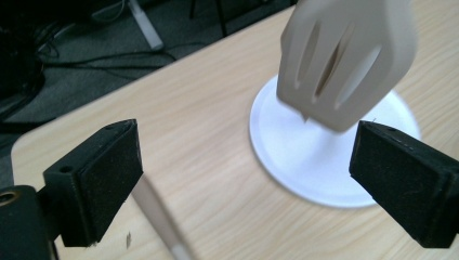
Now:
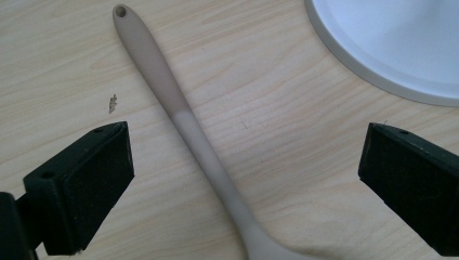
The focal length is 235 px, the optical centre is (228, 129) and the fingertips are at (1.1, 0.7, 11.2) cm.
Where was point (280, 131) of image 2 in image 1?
[244, 245]
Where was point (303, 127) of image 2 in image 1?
[259, 239]
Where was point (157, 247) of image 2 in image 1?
out of view
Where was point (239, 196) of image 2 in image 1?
out of view
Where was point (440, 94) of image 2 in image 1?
[343, 204]
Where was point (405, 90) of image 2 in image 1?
[321, 203]
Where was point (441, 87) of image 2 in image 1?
[343, 198]
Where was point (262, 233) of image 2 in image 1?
out of view
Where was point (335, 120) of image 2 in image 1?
[279, 231]
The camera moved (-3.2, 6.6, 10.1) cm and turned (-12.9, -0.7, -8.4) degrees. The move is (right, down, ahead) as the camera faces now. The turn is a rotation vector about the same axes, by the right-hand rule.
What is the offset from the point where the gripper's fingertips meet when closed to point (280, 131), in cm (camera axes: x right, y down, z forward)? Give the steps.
In image 1: (244, 245)
Lens distortion: small
With the camera's turn undone = (244, 245) rotated by (12.9, 0.7, 8.4) degrees = (233, 186)
Disparity in y = 186 - 131 = 55 px
Pixels from centre = 186 - 129 = 57 px
Depth = (focal length × move down - pixels from centre × move ahead) / disparity = (235 × 6.6 - 57 × 10.1) / 55 = (1551 - 575.7) / 55 = 975.3 / 55 = 17.7 cm
Right of the camera = (x - centre x) × depth / focal length = (280 - 228) × 17.7 / 235 = 3.9 cm
Down from the camera = (y - centre y) × depth / focal length = (131 - 129) × 17.7 / 235 = 0.2 cm
Offset = (right, down, depth) - fingertips = (3.9, 0.2, 17.7) - (1.1, 0.7, 11.2) = (2.8, -0.5, 6.5) cm
Would closing now pinch that exact spot? no
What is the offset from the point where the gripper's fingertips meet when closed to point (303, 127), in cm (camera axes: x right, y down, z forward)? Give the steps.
In image 1: (259, 239)
Lens distortion: small
With the camera's turn undone = (259, 239) rotated by (12.9, 0.7, 8.4) degrees = (248, 183)
Disparity in y = 183 - 127 = 56 px
Pixels from centre = 183 - 129 = 54 px
Depth = (focal length × move down - pixels from centre × move ahead) / disparity = (235 × 6.6 - 54 × 10.1) / 56 = (1551 - 545.4) / 56 = 1005.6 / 56 = 18.0 cm
Right of the camera = (x - centre x) × depth / focal length = (303 - 228) × 18.0 / 235 = 5.7 cm
Down from the camera = (y - centre y) × depth / focal length = (127 - 129) × 18.0 / 235 = -0.2 cm
Offset = (right, down, depth) - fingertips = (5.7, -0.2, 18.0) - (1.1, 0.7, 11.2) = (4.6, -0.9, 6.8) cm
Would closing now pinch that exact spot? no
